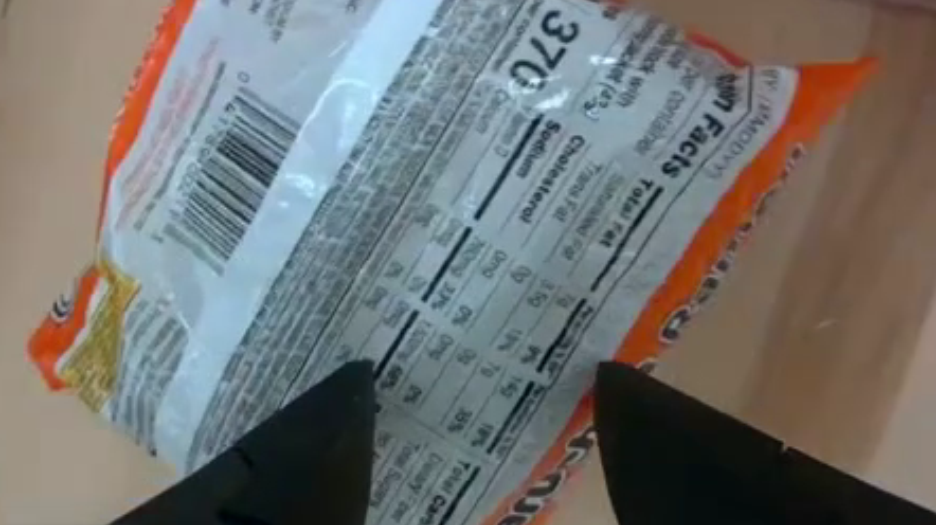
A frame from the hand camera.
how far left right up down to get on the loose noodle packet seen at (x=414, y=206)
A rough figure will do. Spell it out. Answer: eleven millimetres left / twenty-nine millimetres up
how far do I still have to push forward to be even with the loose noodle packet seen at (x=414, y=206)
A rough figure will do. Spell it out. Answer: seven millimetres
